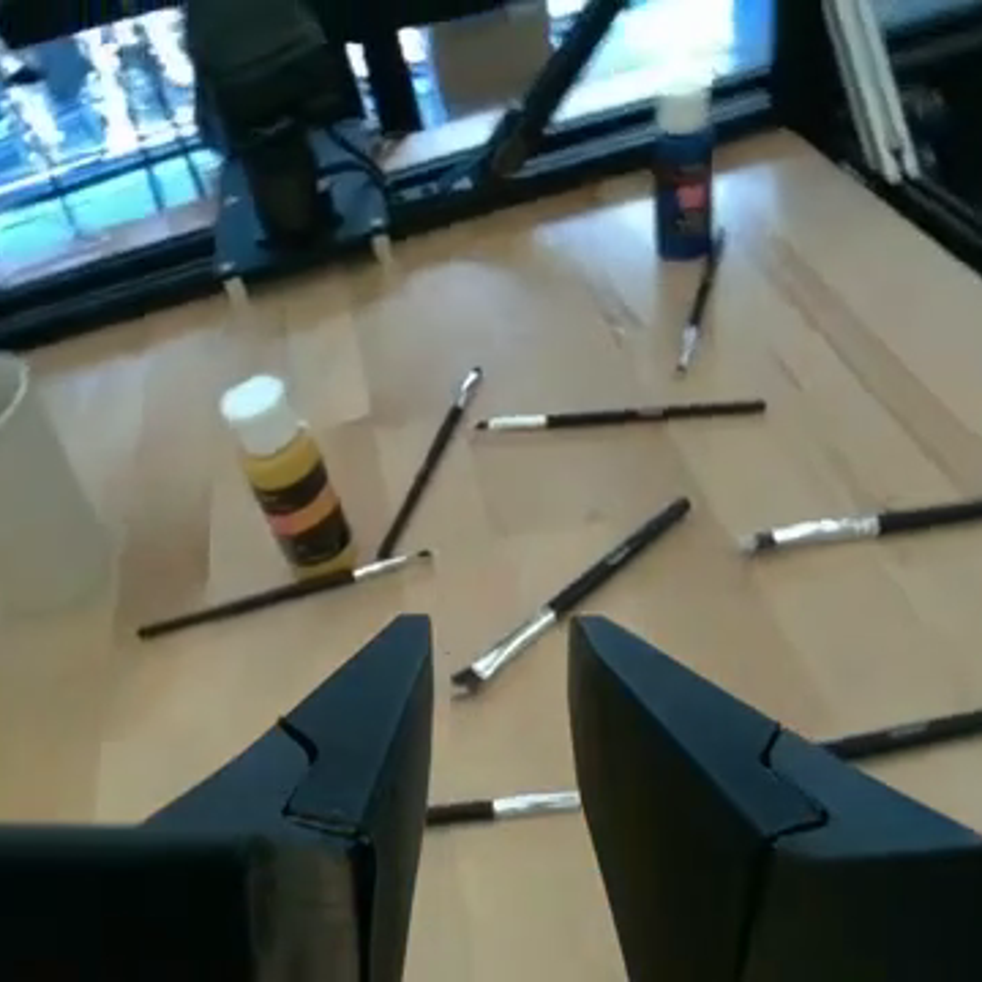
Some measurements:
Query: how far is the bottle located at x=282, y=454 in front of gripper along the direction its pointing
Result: 25.4 cm more.
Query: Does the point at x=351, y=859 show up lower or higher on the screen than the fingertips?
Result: In the camera image, the point at x=351, y=859 appears lower than the fingertips.
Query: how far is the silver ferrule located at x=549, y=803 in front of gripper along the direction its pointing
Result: 16.0 cm more.
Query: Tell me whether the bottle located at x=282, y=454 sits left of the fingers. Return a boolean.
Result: True
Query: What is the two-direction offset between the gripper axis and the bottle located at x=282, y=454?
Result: To center the bottle located at x=282, y=454 on the tool axis, the gripper moves 6.6 cm to the left and 5.2 cm down.
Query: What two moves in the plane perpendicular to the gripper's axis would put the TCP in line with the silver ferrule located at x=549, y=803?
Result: To line the gripper up with the silver ferrule located at x=549, y=803 in its own frame, it should move 3.7 cm to the right and 15.2 cm down.
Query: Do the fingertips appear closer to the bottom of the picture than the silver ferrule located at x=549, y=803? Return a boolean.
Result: False.
